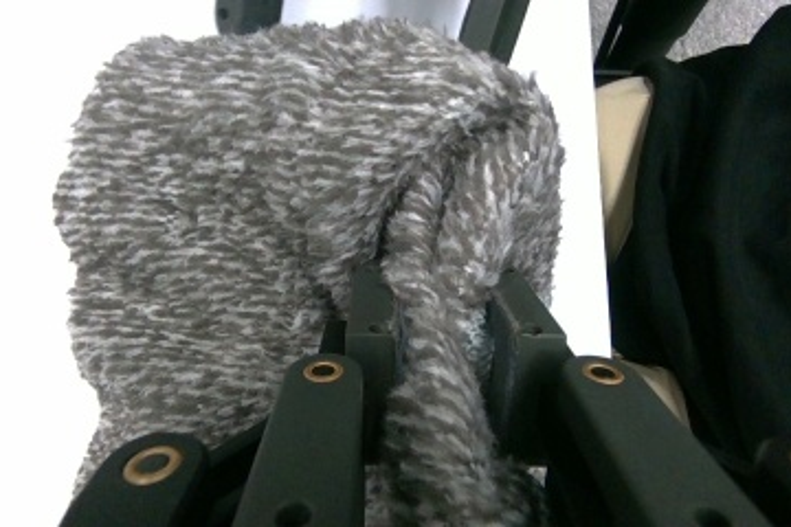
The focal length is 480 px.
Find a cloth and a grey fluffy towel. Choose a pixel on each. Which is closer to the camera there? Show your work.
Cloth: pixel (732, 275), depth ≈ 24.7 cm
Grey fluffy towel: pixel (286, 148), depth ≈ 9.6 cm
Compare the depths: 9.6 < 24.7
Closer to the camera: grey fluffy towel
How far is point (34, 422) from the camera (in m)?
0.16
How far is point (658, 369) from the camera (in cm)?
28.1
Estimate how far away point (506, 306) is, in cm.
8.2
